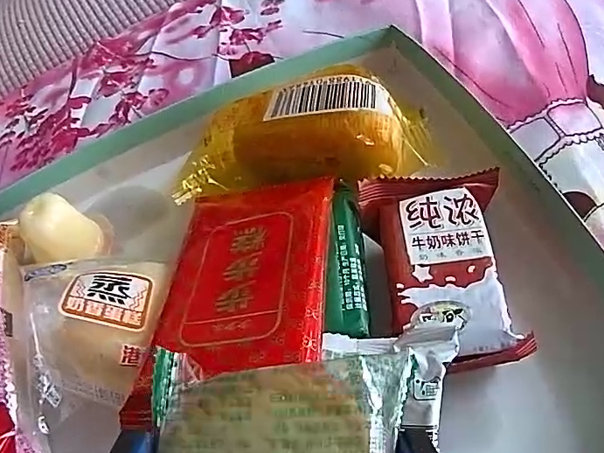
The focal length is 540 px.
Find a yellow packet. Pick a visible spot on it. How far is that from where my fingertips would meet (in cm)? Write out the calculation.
Where the fingertips would meet: at (272, 445), depth ≈ 12.9 cm
Yellow packet: at (337, 121), depth ≈ 20.0 cm
Forward = object depth - fingertip depth = 20.0 - 12.9 = 7.1 cm
Right of the fingertips ≈ 2.6 cm
Down from the fingertips ≈ -10.5 cm
Total distance = √(forward² + right² + down²) = √(7.1² + 2.6² + (-10.5)²) = 12.9 cm
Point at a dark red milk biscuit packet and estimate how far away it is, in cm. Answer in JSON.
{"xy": [430, 231], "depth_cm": 19.2}
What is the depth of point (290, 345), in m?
0.15
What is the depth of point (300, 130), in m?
0.20
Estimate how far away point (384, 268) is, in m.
0.20
